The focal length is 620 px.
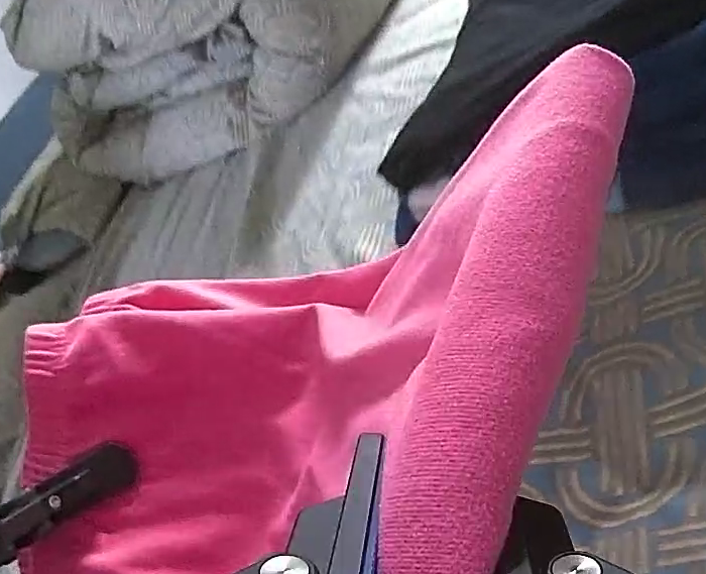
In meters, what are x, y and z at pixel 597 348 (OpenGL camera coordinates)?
(0.116, -0.030, -0.279)

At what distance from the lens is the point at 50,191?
1.084m

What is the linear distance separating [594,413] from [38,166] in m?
1.219

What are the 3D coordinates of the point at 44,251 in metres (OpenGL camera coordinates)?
(-0.597, 0.067, -1.090)

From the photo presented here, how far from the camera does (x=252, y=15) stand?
64.5 cm

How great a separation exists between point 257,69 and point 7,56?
4.083 feet

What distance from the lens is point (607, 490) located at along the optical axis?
23.5 centimetres

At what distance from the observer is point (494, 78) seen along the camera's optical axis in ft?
1.042

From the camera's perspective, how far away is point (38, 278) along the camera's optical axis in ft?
3.638

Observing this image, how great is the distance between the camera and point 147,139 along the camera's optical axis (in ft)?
3.043

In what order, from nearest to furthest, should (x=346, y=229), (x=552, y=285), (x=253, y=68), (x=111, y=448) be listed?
(x=552, y=285) → (x=111, y=448) → (x=346, y=229) → (x=253, y=68)

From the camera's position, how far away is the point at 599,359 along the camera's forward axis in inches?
10.83

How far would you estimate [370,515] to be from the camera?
0.095 metres

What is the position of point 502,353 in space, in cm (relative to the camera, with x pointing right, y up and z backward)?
(2.3, -1.0, -9.5)

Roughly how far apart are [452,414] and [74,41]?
0.876m

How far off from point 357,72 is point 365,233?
305 mm

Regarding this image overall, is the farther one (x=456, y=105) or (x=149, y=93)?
(x=149, y=93)

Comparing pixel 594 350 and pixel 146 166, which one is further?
pixel 146 166

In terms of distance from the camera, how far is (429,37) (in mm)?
649

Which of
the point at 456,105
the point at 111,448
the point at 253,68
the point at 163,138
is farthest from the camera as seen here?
the point at 163,138

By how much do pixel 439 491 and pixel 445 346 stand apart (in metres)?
0.024

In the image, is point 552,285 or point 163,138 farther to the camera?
point 163,138

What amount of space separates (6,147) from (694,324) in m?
1.509
